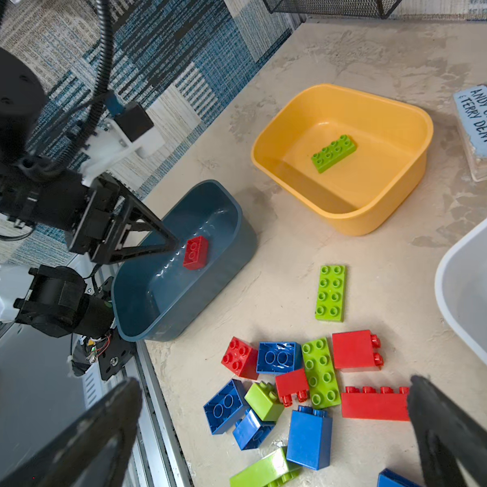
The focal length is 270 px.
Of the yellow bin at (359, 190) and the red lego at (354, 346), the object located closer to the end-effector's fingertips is the red lego.
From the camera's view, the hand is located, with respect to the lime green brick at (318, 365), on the left.
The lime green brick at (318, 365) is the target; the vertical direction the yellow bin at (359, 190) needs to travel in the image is down.
